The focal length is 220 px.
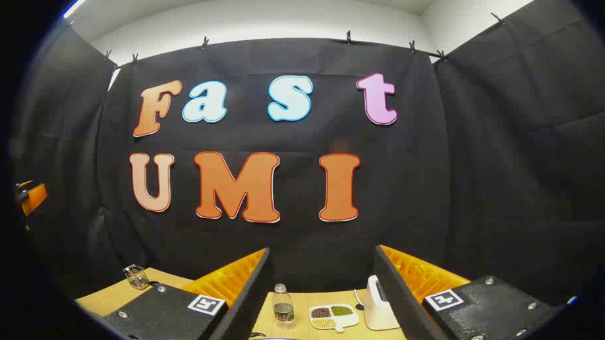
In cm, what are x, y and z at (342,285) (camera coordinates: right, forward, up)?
(15.9, 77.3, -57.3)

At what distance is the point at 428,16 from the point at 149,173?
9.370ft

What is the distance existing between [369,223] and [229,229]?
553 mm

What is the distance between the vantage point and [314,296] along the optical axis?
0.669m

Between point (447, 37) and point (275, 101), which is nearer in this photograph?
point (275, 101)

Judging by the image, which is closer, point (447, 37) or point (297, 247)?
point (297, 247)

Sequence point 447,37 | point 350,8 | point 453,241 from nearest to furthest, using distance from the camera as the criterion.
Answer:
point 453,241, point 447,37, point 350,8

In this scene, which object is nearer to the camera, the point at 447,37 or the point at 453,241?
the point at 453,241

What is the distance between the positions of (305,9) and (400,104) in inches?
67.21

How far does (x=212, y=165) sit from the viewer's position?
0.755 meters

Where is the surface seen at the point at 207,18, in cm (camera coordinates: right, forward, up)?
(-101.6, 141.4, 169.9)

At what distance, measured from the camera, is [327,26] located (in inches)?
59.96

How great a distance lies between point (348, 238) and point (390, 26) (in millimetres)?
2225

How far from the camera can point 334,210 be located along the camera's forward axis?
77.9 centimetres

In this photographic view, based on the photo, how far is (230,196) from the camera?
2.501 feet

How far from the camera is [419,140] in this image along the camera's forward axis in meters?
0.800

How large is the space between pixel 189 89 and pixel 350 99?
705mm

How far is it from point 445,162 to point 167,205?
123.5 cm

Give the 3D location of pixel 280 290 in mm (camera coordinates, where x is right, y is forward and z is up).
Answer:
(-65, 466, -360)

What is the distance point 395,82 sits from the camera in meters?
0.815

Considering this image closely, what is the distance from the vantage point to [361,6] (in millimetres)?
1517

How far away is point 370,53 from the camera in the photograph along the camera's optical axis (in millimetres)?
829

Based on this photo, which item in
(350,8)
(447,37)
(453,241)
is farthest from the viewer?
(350,8)
